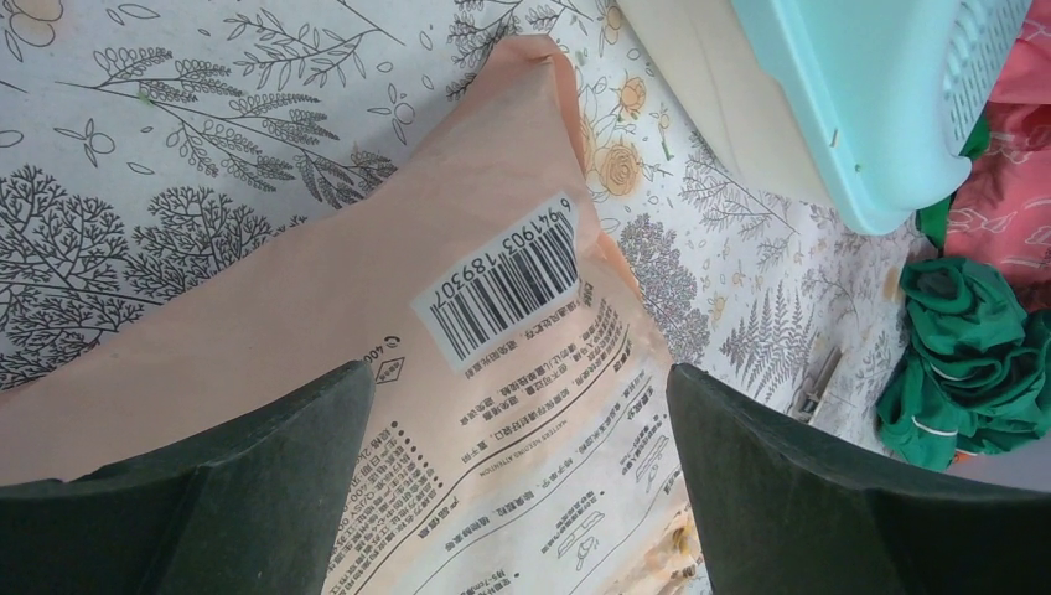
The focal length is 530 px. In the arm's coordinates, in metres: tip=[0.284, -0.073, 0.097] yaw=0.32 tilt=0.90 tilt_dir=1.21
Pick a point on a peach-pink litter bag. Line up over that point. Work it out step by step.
Peach-pink litter bag: at (457, 282)
Where the gripper would land: (457, 342)
Error right in the picture ≈ 0.002 m
Error up in the picture ≈ 0.021 m
Picture right, in the arm's axes = (cos(yaw), sin(yaw)) = (cos(0.32), sin(0.32)) = (0.949, 0.315)
Picture up, in the arm's axes = (-sin(yaw), cos(yaw)) = (-0.315, 0.949)
Move = error right × picture right + error up × picture up = 0.002 × (0.949, 0.315) + 0.021 × (-0.315, 0.949) = (-0.005, 0.021) m
Target = tip + move = (0.284, -0.073) + (-0.005, 0.021) = (0.279, -0.052) m
Distance to move = √((-0.005)² + 0.021²) = 0.022 m
Lined up to begin with (within 0.02 m)? 0.022 ≥ 0.02, so no
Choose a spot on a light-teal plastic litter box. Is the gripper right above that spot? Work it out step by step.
Light-teal plastic litter box: at (833, 89)
Where the gripper would land: (457, 342)
Error right in the picture ≈ 0.153 m
Error up in the picture ≈ 0.089 m
Picture right, in the arm's axes = (cos(yaw), sin(yaw)) = (cos(0.32), sin(0.32)) = (0.949, 0.315)
Picture up, in the arm's axes = (-sin(yaw), cos(yaw)) = (-0.315, 0.949)
Move = error right × picture right + error up × picture up = 0.153 × (0.949, 0.315) + 0.089 × (-0.315, 0.949) = (0.117, 0.133) m
Target = tip + move = (0.284, -0.073) + (0.117, 0.133) = (0.401, 0.060) m
Distance to move = √(0.117² + 0.133²) = 0.177 m
Lined up (within 0.02 m)? 0.177 ≥ 0.02, so no
